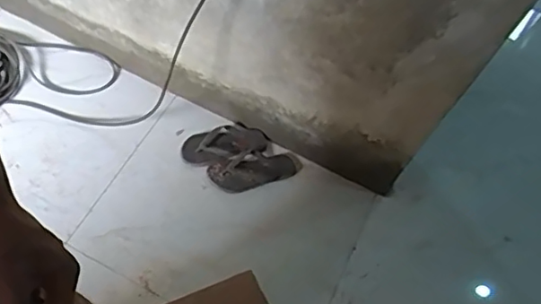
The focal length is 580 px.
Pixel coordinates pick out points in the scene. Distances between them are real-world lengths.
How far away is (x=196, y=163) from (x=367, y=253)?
18.34 inches

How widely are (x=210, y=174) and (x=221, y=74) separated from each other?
0.247 meters

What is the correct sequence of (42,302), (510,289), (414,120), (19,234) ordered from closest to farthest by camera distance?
(19,234)
(42,302)
(414,120)
(510,289)

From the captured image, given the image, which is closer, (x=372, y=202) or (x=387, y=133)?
(x=387, y=133)

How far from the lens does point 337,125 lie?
140.8cm

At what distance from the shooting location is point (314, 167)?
1.533m

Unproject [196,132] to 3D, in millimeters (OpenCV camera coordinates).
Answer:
(-191, -51, 1496)

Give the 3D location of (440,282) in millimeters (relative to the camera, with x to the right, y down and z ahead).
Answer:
(390, 310, 1431)

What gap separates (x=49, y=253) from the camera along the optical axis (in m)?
0.373

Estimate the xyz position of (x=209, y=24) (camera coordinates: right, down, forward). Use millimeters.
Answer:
(-143, -289, 1350)

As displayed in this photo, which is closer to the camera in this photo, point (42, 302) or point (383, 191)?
point (42, 302)

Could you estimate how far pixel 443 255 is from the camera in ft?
4.830

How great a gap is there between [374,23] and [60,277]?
0.916m

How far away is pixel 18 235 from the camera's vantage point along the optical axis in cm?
35.1

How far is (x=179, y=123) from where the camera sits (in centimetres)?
150.8

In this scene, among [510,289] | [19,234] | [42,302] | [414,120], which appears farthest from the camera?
[510,289]

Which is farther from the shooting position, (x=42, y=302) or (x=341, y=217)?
(x=341, y=217)

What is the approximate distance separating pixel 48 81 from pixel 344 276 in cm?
89.5

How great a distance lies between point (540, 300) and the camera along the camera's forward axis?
1.435 meters

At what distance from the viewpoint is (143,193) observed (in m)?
1.381

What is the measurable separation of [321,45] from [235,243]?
47.6 cm

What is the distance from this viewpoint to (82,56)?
155.1cm

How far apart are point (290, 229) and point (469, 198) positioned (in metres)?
0.476
